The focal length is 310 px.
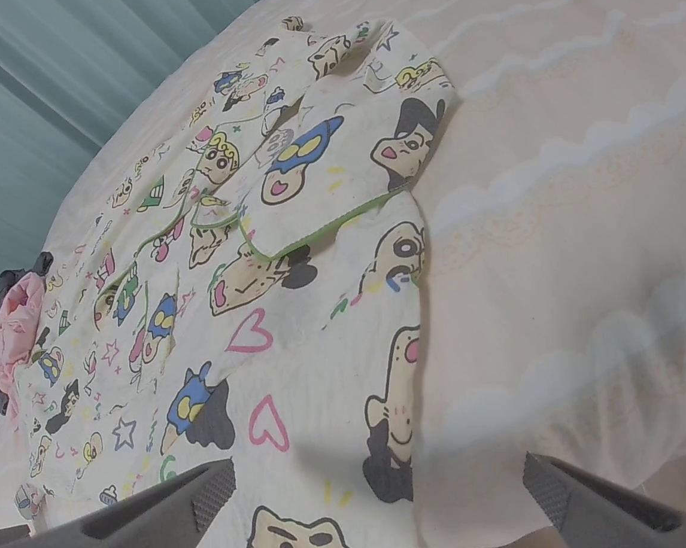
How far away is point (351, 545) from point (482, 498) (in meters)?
0.048

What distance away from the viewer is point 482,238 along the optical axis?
0.376 feet

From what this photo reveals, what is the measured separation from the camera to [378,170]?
0.140 metres

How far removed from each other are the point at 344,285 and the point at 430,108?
0.102 meters

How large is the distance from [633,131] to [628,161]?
0.86 inches

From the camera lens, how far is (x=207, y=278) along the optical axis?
180mm

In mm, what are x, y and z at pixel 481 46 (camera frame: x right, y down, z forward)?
(90, -160, 177)

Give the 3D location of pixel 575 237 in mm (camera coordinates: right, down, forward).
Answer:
(85, -16, 96)

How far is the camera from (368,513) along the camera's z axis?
84 millimetres

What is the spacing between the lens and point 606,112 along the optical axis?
11.0 cm

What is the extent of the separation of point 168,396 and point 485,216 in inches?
7.07

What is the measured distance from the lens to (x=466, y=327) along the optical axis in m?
0.102

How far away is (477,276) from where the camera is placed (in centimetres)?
10.8

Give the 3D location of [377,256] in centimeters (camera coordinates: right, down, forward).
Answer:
(1.4, -0.7, 12.3)

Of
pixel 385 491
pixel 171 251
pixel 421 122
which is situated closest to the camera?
pixel 385 491

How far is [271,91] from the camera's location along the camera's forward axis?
262 millimetres

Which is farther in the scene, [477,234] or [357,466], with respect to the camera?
[477,234]

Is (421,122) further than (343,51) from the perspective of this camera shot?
No

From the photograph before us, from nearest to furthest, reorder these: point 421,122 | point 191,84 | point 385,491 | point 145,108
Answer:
point 385,491 → point 421,122 → point 191,84 → point 145,108

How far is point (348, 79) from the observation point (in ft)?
0.739

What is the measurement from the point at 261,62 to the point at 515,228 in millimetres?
364

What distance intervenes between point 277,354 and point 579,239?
0.124m

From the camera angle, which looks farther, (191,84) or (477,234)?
(191,84)
